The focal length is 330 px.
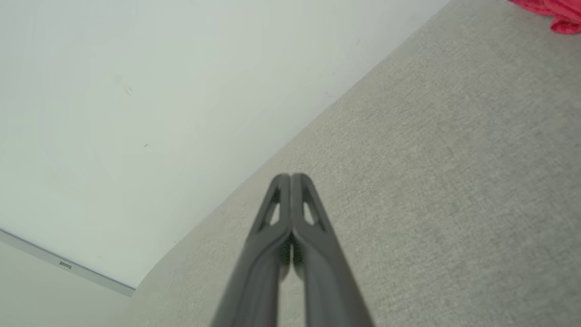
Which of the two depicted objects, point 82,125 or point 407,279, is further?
point 82,125

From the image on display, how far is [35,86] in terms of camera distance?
2.221 ft

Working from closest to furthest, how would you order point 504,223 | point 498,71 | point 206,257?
1. point 504,223
2. point 498,71
3. point 206,257

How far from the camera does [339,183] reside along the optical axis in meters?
0.300

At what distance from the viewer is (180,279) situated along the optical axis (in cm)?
48.0

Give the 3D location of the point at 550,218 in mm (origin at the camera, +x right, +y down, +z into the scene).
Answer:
(127, 27, 155)

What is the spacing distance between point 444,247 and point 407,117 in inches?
5.11

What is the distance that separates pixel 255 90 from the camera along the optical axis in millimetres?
654

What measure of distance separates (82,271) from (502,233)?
1279mm

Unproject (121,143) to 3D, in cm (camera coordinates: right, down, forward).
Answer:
(-40.0, -4.9, 75.1)

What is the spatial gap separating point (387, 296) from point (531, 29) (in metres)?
0.216

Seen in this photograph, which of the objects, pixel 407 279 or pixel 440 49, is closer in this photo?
pixel 407 279

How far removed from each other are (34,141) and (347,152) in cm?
81.3

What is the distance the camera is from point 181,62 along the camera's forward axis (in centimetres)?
62.7

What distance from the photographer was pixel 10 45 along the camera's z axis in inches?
24.67

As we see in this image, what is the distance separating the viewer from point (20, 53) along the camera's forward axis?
25.00 inches

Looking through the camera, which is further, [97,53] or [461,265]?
[97,53]

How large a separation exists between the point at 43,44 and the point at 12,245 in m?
0.722

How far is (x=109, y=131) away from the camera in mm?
735

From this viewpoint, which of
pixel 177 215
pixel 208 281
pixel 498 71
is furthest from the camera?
pixel 177 215

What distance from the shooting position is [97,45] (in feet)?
2.025

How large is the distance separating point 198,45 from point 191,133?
198mm

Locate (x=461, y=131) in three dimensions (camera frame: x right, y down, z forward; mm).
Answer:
(119, -22, 225)
